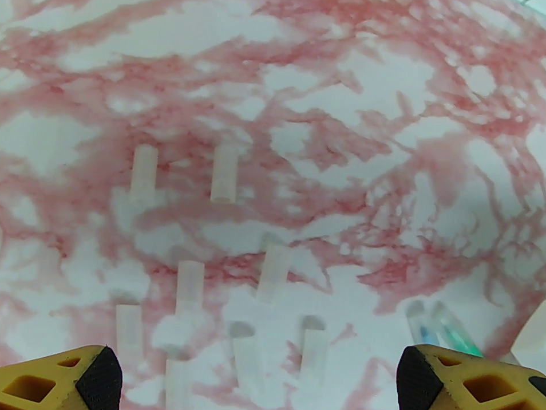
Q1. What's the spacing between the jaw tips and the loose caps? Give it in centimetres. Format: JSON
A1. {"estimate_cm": 16.4}

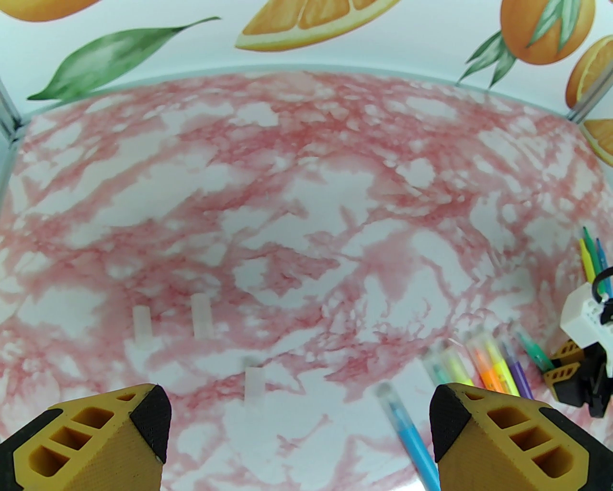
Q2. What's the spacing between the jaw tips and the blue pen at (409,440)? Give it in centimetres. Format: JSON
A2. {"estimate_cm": 19.7}

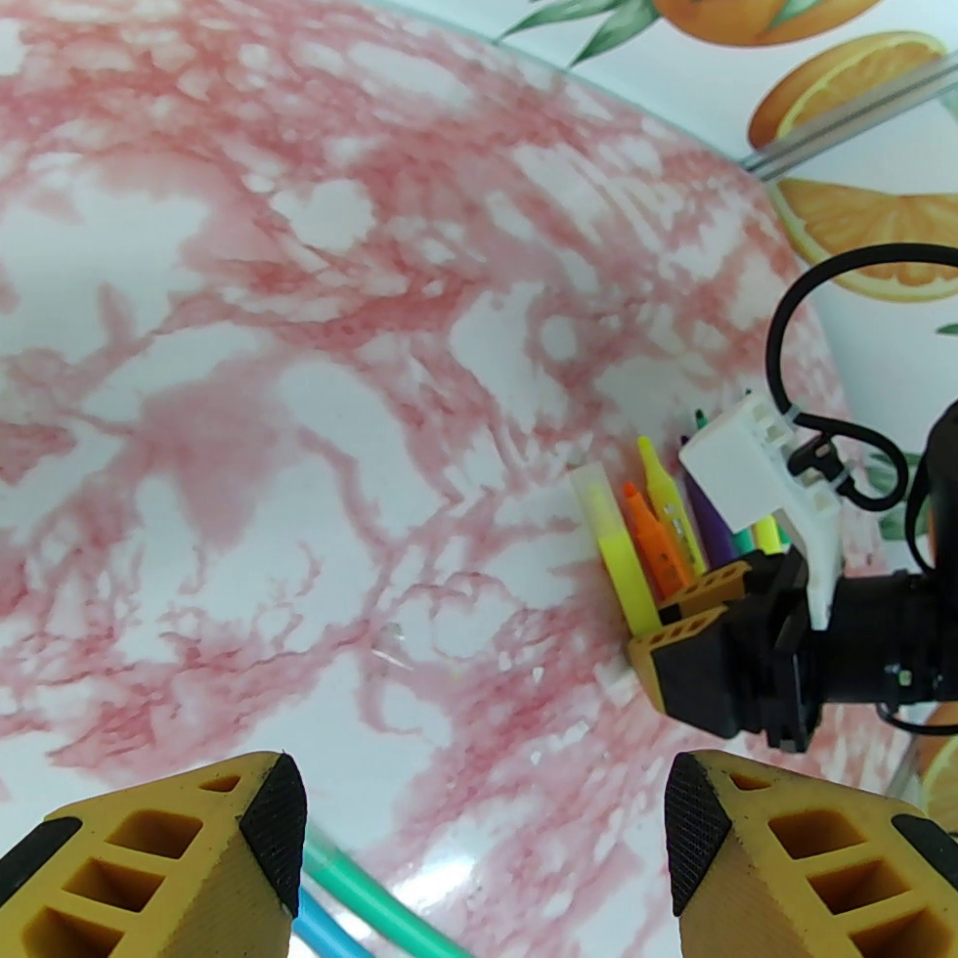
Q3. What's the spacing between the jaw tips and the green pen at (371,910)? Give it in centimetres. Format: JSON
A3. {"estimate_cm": 15.2}

